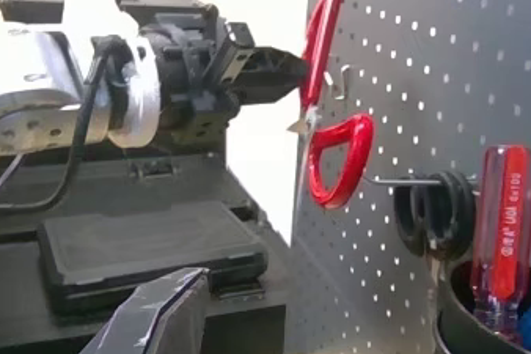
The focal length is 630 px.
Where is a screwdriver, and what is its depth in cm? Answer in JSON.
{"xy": [506, 217], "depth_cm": 25.5}
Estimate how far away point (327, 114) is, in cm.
57.8
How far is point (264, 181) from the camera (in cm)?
129.4
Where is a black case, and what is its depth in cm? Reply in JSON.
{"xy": [98, 257], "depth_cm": 97.1}
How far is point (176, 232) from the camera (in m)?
1.078
